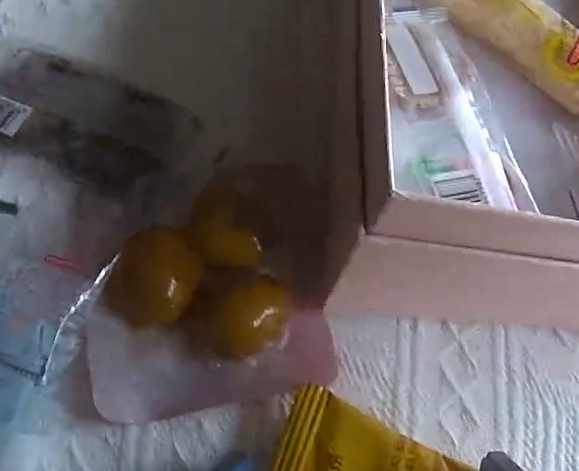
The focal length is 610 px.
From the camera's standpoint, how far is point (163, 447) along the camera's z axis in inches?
6.42

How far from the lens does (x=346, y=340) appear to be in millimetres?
184

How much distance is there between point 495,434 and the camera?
0.177 meters

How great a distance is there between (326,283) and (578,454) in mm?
101

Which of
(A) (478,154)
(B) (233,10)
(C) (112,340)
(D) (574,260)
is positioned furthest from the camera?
(B) (233,10)

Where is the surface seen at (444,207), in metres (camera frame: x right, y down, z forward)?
(0.033, -0.006, 0.130)

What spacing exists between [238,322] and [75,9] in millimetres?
151

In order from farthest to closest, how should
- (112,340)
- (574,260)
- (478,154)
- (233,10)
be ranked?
(233,10), (478,154), (112,340), (574,260)

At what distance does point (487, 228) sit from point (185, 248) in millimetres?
88

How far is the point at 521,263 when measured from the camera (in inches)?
5.90

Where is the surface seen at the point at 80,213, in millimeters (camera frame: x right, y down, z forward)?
(-67, -8, 190)

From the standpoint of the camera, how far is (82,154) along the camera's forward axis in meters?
0.193

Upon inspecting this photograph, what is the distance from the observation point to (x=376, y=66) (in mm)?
146

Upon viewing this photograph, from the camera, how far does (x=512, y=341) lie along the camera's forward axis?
19.1 centimetres

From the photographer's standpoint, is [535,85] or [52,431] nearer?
[52,431]

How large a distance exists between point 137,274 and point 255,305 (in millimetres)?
36

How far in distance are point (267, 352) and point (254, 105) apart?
90 mm

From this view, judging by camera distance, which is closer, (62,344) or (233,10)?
(62,344)

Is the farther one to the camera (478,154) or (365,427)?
(478,154)

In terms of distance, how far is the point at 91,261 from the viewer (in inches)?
7.11

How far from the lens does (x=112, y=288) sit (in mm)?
178

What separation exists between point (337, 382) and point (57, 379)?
0.270 ft

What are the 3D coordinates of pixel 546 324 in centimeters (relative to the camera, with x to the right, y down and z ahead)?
(8.6, 2.9, 19.2)
